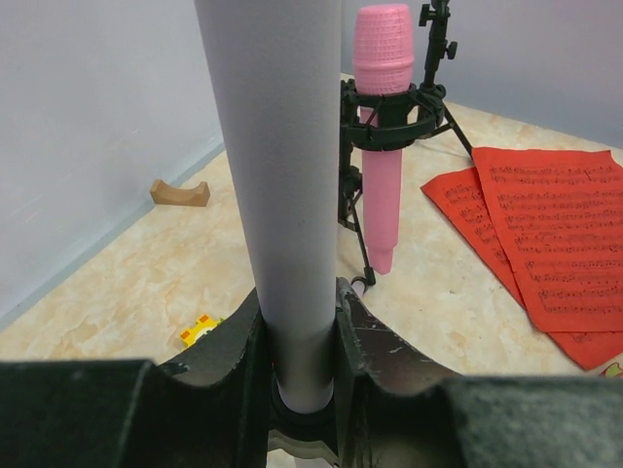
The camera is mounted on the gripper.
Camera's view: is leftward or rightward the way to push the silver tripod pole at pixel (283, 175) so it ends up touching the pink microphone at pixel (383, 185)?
rightward
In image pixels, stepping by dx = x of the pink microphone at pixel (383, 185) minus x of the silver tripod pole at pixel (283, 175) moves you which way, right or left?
right
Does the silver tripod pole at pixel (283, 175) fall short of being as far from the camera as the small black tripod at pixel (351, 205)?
yes
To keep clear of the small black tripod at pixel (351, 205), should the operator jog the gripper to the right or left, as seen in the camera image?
left
